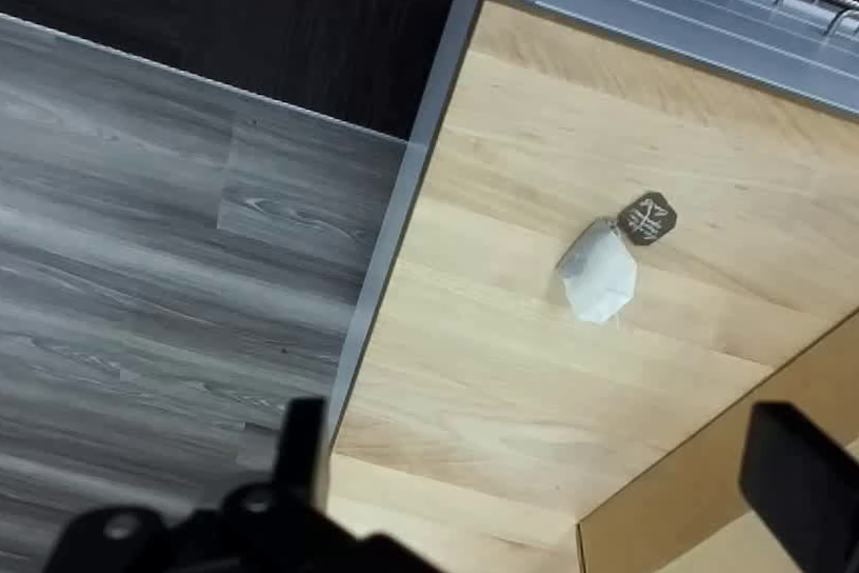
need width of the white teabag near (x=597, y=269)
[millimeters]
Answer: I'd put it at 42mm.
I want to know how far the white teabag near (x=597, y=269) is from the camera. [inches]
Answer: Maybe 16.6in.
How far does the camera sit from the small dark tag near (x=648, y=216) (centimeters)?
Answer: It's roughly 43.7cm from the lens.
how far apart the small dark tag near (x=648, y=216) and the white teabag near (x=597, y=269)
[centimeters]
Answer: About 4.8cm apart.
